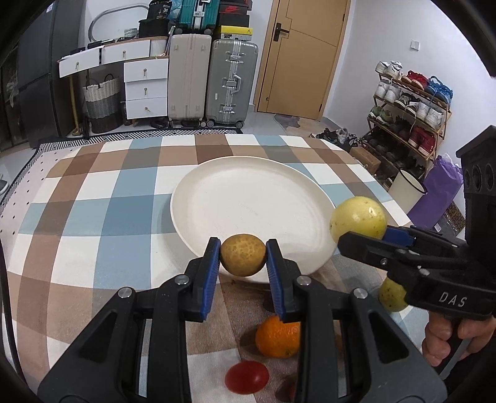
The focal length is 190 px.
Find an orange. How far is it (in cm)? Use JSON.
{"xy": [277, 339], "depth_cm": 12.0}
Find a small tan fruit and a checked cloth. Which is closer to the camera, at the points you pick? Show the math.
Small tan fruit: at (243, 254), depth ≈ 11.1 cm
Checked cloth: at (93, 217), depth ≈ 21.5 cm
Comparison: 11.1 < 21.5
Answer: small tan fruit
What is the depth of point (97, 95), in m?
1.095
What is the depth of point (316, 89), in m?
2.426
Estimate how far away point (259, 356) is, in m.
0.135
